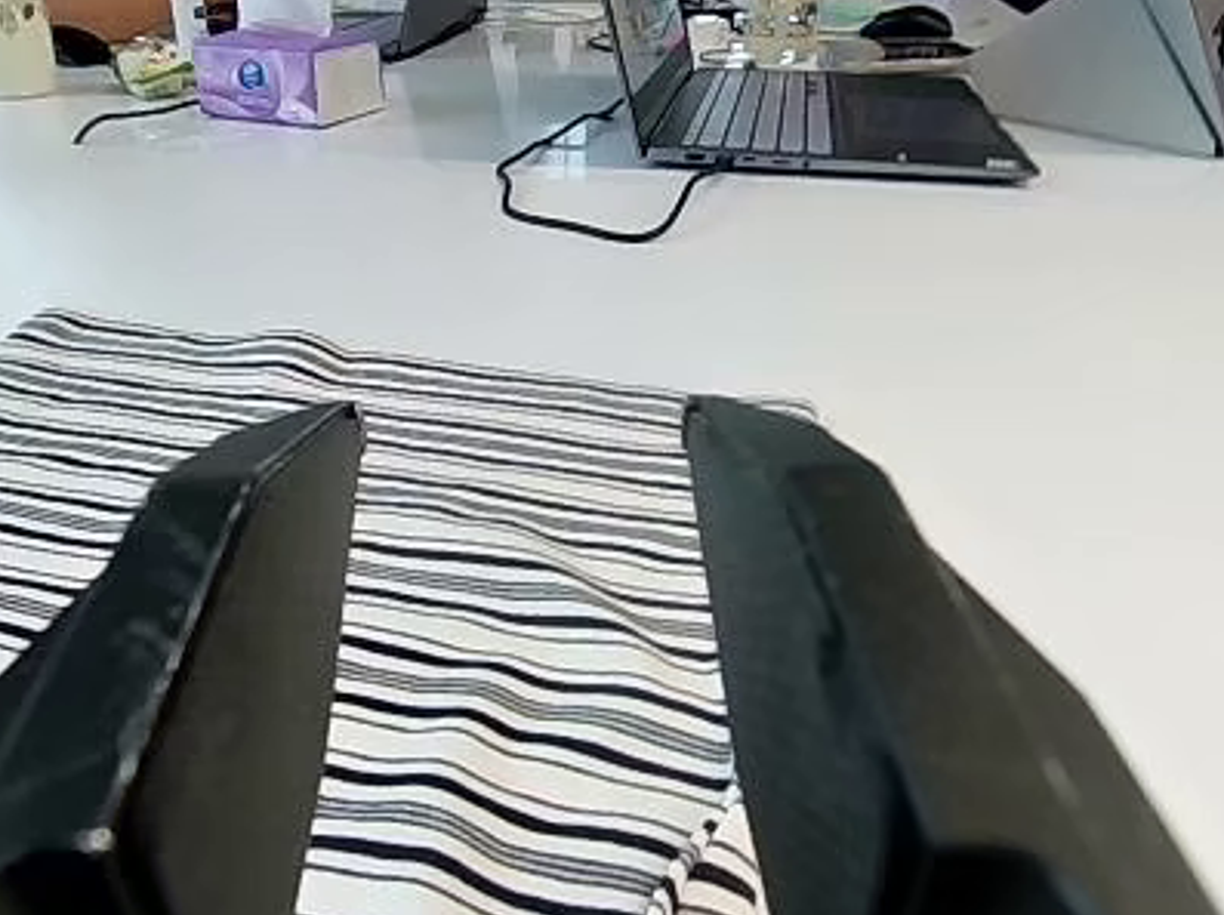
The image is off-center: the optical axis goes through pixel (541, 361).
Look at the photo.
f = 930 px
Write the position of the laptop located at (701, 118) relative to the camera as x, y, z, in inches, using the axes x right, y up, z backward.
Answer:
[5.1, 7.6, -28.7]
